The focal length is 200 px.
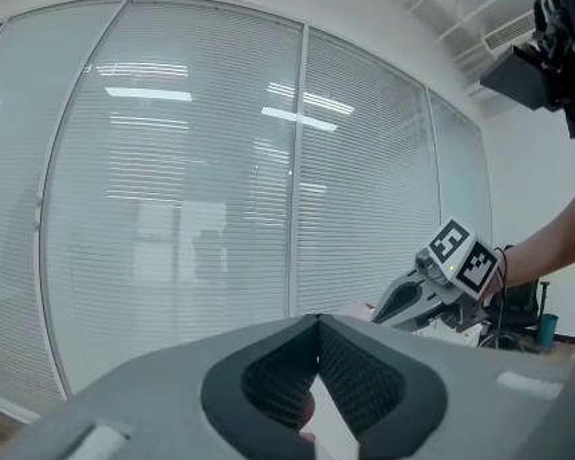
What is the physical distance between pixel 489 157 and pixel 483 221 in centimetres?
86.8

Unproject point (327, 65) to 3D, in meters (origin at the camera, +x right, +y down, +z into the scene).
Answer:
(0.203, -0.968, 0.959)

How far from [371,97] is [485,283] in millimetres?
1284

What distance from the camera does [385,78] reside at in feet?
3.566

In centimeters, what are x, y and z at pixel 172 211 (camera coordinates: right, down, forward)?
(-45.3, -6.9, 76.0)

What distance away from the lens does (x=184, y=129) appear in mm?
766

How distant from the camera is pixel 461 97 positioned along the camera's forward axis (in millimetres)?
1413

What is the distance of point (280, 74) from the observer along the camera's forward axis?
0.880 m

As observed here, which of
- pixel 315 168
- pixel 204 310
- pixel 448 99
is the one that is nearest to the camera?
pixel 204 310

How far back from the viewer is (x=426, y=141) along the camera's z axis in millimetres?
1182

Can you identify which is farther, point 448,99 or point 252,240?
point 448,99

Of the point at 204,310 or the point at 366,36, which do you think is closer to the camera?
the point at 204,310

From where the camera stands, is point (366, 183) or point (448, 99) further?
point (448, 99)

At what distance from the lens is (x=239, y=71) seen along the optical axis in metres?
0.823

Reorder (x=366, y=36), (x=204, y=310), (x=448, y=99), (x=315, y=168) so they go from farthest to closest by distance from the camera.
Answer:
(x=448, y=99), (x=366, y=36), (x=315, y=168), (x=204, y=310)

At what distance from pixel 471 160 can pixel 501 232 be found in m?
0.919

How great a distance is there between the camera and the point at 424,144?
3.845 ft

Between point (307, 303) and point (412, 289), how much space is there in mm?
689

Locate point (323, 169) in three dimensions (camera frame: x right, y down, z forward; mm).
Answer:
(170, -292, 935)

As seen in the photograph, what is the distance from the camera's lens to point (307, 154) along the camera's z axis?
2.995ft

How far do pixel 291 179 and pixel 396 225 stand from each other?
0.667m

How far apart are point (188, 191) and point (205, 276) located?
0.343 metres

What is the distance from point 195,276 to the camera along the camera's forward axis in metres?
0.780
